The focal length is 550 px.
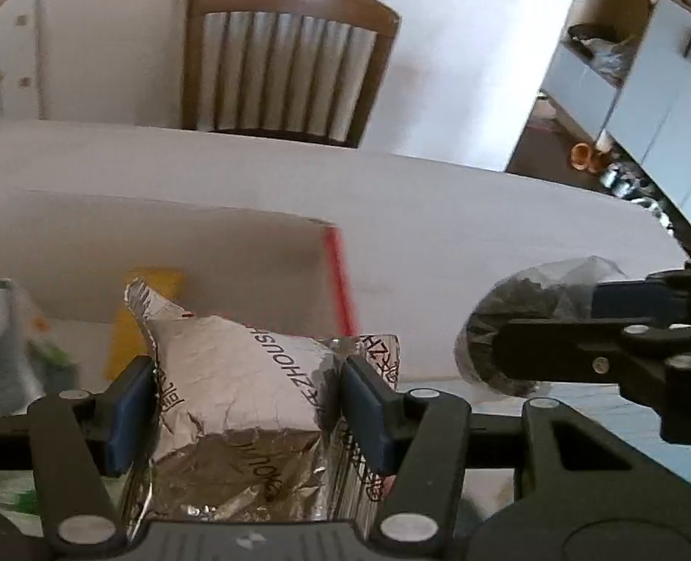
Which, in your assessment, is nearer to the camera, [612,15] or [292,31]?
[292,31]

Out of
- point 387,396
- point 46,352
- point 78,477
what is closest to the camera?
point 78,477

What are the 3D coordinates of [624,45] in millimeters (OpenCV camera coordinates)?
(1500, -1147, 2395)

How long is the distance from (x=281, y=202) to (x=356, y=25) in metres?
0.704

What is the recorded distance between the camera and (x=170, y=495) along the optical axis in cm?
11.0

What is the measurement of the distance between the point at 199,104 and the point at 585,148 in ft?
7.116

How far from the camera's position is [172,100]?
3.785 feet

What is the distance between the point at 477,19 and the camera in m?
1.195

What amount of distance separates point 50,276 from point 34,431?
0.898 feet

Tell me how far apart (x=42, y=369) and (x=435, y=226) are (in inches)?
15.12

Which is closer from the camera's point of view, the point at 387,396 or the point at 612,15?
the point at 387,396

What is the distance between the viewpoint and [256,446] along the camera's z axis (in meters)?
0.117

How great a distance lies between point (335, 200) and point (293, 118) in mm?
736

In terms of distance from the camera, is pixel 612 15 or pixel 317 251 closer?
pixel 317 251

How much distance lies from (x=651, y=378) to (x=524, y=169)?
2476mm

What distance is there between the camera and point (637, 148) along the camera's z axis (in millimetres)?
2340

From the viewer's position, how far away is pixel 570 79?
2.733 meters

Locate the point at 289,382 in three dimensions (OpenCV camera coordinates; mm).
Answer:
(-13, 25, 132)

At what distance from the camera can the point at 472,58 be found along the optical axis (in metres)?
1.273

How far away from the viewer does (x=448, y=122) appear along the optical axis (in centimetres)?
139.9

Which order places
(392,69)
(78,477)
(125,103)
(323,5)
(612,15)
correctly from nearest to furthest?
(78,477) < (323,5) < (125,103) < (392,69) < (612,15)

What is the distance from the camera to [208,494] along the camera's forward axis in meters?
0.113

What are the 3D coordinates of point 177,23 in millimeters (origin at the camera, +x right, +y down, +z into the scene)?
(-340, -543, 1029)
